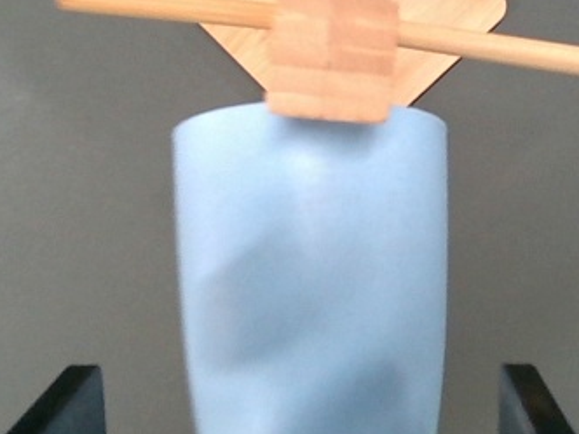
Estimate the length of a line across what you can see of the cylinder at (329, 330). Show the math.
True size ≈ 6.3 cm
Endpoints: (183, 333), (443, 329)
Apparent size = sqrt((443 - 183)^2 + (333 - 329)^2) = 260 px
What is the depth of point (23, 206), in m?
0.498
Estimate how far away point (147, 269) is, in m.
0.509
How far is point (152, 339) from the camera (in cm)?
52.3
